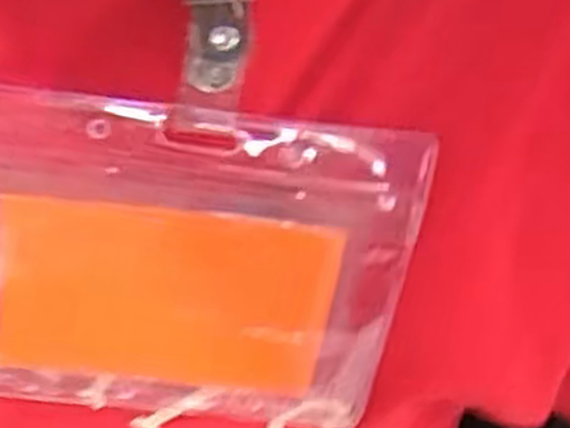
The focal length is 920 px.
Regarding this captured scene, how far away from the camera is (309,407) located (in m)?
0.238

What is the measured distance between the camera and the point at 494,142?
197mm

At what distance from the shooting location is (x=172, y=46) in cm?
18.1

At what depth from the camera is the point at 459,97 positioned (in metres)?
0.192

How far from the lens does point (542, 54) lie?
0.190m

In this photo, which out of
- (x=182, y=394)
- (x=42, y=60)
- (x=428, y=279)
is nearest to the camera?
(x=42, y=60)

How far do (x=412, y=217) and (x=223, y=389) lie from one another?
0.226 feet

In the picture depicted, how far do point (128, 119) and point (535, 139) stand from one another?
0.281 ft

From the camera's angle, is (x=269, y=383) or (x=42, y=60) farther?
(x=269, y=383)

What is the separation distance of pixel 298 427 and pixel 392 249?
6.9cm

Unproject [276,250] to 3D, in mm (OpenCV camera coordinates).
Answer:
(-2, 8, 206)

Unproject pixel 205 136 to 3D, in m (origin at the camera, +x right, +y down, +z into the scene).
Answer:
(-0.017, -0.016, 0.190)

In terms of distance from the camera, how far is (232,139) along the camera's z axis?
190 mm

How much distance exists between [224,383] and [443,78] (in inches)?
3.69

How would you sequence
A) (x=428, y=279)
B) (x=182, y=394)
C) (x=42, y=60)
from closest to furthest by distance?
(x=42, y=60) < (x=428, y=279) < (x=182, y=394)

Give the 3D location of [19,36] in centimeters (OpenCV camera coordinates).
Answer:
(-5.5, -3.7, 18.6)

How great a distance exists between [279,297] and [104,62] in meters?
0.067

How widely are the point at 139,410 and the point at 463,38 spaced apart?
5.02 inches

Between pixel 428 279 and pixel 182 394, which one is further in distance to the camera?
pixel 182 394

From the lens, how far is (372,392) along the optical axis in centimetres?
23.3

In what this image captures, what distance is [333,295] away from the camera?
213mm

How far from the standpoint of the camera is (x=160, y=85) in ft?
0.607

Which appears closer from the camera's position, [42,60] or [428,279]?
[42,60]
